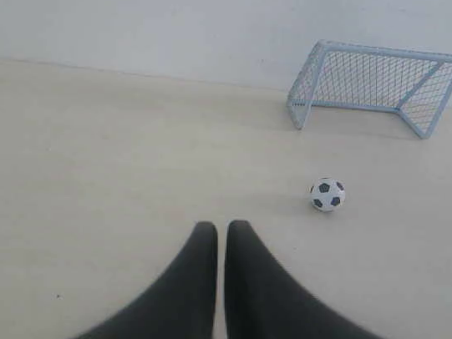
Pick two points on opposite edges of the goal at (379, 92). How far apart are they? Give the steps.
True span ≈ 21.8 cm
Edge pixels: (293, 83), (448, 100)
Apparent span = sqrt((448 - 293)^2 + (100 - 83)^2) = 156 px
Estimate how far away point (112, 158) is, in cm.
46.5
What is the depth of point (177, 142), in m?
0.512
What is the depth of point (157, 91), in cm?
63.0
